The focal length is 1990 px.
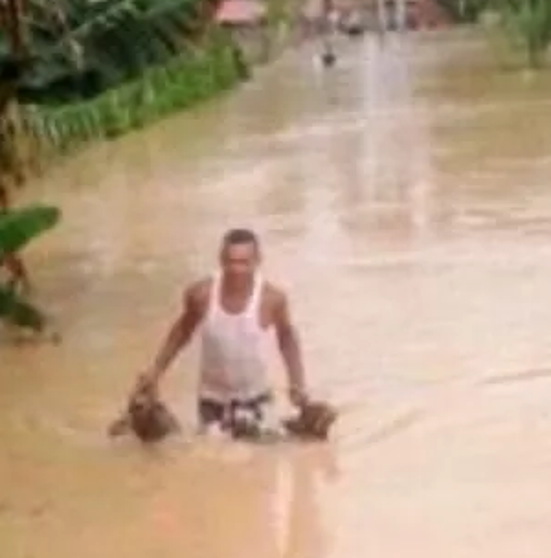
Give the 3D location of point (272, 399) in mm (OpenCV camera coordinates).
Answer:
(-12, 523, 8664)

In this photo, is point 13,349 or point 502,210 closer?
point 13,349

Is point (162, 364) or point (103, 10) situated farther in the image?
point (103, 10)

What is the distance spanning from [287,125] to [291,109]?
11.5 ft

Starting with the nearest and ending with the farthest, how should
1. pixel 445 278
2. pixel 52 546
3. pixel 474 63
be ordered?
pixel 52 546
pixel 445 278
pixel 474 63

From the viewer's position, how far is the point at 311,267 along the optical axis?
1453cm

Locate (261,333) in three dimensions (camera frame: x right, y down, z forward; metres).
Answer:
(-0.06, 0.22, 8.21)

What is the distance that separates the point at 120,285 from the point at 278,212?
14.7 ft

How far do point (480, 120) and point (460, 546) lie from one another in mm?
21772

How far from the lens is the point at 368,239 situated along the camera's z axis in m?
15.9

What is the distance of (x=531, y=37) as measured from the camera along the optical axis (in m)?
41.5

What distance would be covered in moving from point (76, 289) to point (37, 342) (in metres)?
2.16

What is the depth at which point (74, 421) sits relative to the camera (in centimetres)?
946

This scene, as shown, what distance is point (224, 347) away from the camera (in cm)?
819

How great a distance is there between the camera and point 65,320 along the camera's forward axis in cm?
1228

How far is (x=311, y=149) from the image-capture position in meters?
24.8

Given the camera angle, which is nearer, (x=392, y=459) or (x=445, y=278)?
(x=392, y=459)

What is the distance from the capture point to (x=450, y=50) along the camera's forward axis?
52122mm

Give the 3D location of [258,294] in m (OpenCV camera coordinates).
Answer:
(-0.07, 0.06, 8.16)

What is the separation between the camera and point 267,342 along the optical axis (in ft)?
28.5

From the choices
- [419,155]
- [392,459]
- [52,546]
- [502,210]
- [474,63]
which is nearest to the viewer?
[52,546]

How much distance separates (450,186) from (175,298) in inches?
279

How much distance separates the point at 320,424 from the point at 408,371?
6.47 ft
